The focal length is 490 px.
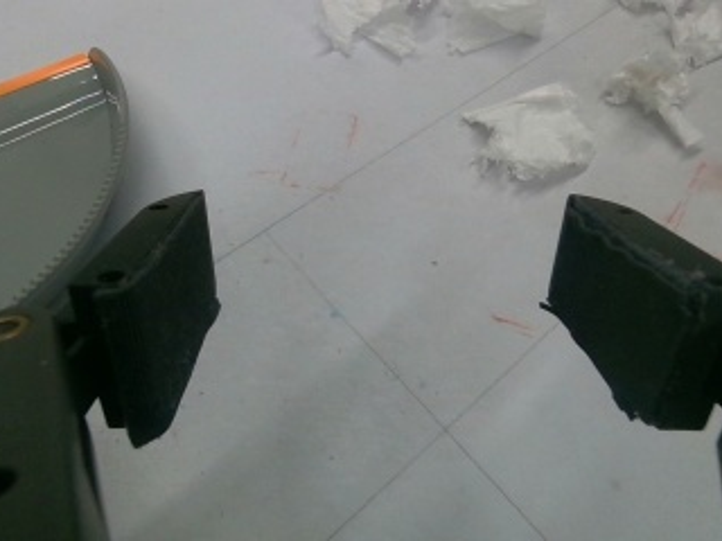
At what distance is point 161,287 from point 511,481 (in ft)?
0.356

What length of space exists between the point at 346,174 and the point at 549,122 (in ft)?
0.287

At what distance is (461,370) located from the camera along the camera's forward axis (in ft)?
0.502

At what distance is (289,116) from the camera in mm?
211

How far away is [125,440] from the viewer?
14.1 centimetres

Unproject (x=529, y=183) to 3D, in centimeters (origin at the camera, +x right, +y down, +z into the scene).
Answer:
(6.5, -3.4, 19.1)

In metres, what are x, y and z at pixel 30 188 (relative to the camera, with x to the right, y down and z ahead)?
(-0.129, -0.032, 0.189)

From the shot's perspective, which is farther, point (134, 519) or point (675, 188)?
point (675, 188)

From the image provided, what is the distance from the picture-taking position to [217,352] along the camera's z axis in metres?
0.156

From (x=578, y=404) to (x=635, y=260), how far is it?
0.078 meters

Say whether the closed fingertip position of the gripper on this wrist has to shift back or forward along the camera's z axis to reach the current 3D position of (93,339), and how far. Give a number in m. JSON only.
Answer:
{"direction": "back", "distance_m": 0.033}

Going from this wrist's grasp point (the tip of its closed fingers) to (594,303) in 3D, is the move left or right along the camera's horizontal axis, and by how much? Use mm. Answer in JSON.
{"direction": "right", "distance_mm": 42}

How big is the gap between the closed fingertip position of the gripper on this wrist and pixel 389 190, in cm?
8.7

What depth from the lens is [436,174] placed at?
0.637 feet

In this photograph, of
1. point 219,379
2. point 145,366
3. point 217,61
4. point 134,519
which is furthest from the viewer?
point 217,61

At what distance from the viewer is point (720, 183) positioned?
0.625ft

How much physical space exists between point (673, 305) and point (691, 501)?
0.091 metres

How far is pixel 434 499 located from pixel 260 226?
108 mm

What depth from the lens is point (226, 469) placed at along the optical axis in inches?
5.41

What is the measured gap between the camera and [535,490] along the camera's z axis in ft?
0.444

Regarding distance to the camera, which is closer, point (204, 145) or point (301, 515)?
point (301, 515)

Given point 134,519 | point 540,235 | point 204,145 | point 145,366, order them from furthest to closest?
point 204,145 > point 540,235 > point 134,519 > point 145,366

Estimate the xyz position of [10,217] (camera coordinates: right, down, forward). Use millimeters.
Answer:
(-132, -20, 182)

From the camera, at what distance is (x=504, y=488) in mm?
136

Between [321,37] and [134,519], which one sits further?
[321,37]

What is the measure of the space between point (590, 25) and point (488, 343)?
184 millimetres

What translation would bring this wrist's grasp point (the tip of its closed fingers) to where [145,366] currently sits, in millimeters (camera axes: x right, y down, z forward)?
(-37, 20, -31)
